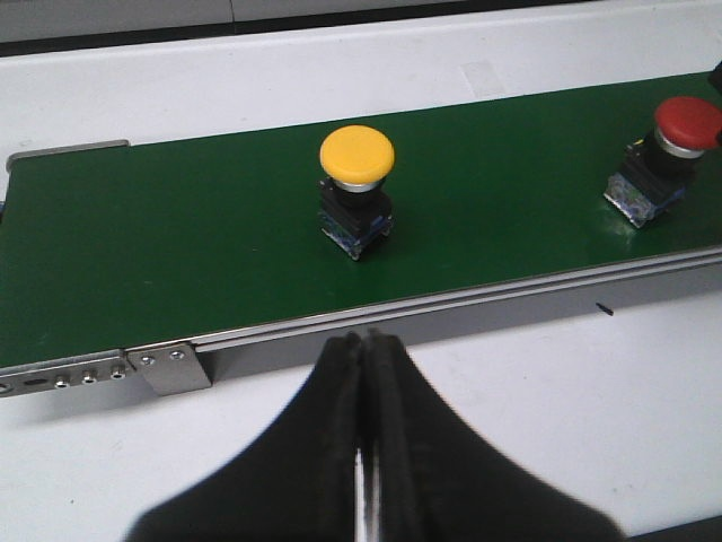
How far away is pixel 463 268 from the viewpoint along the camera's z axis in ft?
1.085

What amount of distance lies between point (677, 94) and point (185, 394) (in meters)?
0.414

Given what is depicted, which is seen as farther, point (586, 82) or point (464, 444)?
point (586, 82)

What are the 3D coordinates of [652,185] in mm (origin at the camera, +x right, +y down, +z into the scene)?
(169, -35, 324)

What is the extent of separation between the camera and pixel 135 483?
12.84 inches

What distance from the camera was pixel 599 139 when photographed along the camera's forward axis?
1.289 feet

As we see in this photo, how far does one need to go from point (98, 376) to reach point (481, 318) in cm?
24.5

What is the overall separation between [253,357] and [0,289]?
0.497 feet

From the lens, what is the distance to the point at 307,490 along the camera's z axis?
6.3cm

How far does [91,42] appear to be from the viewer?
0.540 m

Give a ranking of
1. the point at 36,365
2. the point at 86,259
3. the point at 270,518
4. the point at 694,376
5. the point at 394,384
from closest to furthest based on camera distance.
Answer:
1. the point at 270,518
2. the point at 394,384
3. the point at 36,365
4. the point at 86,259
5. the point at 694,376

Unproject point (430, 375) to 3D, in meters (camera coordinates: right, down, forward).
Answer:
(0.046, 0.086, 0.368)

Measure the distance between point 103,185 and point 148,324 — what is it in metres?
0.109

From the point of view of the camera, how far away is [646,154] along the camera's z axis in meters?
0.323

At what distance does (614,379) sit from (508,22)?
15.18 inches

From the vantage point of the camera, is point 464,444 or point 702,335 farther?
point 702,335

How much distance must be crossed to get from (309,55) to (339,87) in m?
0.052

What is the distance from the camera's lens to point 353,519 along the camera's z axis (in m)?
0.070

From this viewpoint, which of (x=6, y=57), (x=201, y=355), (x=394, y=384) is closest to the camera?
(x=394, y=384)

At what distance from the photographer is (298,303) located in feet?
1.035

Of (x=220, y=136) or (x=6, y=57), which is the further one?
(x=6, y=57)

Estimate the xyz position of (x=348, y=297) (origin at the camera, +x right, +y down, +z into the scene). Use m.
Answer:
(-0.008, 0.030, 0.318)

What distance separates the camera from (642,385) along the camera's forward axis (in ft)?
1.210
